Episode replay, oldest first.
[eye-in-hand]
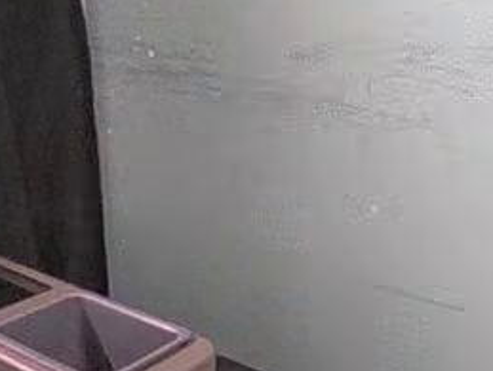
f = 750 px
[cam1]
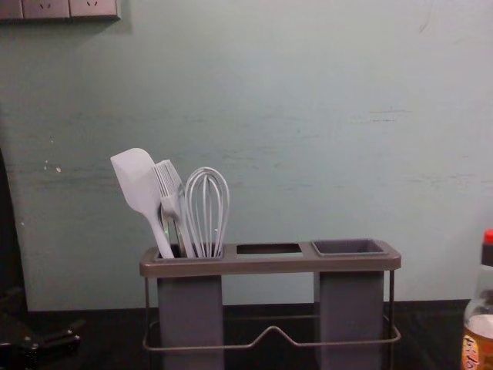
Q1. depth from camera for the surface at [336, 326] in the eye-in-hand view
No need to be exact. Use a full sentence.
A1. Judging by eye, the surface at [336, 326] in the eye-in-hand view is 35 inches from the camera.

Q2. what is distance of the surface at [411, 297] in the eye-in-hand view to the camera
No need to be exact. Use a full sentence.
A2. Seen from the camera, the surface at [411, 297] in the eye-in-hand view lies at a depth of 32 inches.

